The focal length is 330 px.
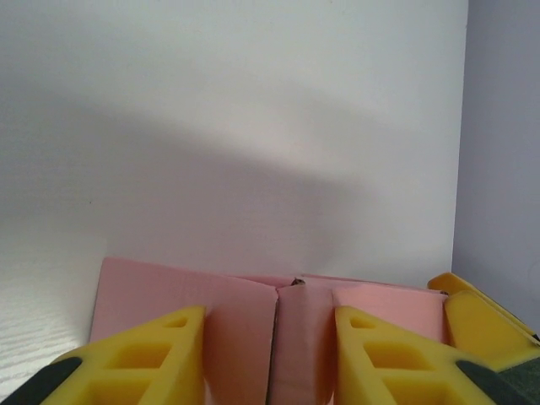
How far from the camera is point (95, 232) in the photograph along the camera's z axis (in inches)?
5.45

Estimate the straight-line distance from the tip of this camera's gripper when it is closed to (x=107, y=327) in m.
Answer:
0.08

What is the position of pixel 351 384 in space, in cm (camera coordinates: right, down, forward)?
(1.7, 3.7, 6.6)

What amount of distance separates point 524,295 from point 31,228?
709 millimetres

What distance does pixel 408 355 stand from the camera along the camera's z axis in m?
0.07

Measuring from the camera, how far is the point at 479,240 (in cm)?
61.1

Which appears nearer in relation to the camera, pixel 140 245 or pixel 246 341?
pixel 246 341

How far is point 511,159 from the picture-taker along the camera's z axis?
57.8 cm

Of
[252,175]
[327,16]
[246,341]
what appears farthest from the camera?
[327,16]

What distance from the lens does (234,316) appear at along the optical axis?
83 mm

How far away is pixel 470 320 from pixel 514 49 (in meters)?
0.63

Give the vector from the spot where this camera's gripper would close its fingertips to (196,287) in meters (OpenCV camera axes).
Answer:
(-0.023, -0.010, 0.003)

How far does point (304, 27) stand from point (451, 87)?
0.37m

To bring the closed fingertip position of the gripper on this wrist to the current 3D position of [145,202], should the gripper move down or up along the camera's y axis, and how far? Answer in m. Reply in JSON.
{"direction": "up", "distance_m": 0.035}

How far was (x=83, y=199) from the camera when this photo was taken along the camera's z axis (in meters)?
0.14

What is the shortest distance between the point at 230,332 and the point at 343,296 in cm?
3.4

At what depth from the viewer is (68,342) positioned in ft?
0.43

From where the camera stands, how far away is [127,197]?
0.15 m

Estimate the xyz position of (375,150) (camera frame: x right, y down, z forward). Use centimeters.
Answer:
(10.8, -5.2, 32.9)

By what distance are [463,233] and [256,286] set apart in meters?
0.67

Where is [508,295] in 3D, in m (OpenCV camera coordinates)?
(0.429, 0.165, 0.582)

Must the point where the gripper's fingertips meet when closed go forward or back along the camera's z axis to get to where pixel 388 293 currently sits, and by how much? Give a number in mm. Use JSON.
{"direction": "forward", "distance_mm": 32}

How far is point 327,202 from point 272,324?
0.20 metres

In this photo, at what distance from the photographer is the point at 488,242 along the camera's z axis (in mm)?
601

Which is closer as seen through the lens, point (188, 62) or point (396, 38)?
point (188, 62)

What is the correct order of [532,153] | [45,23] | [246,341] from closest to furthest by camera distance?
[246,341] < [45,23] < [532,153]
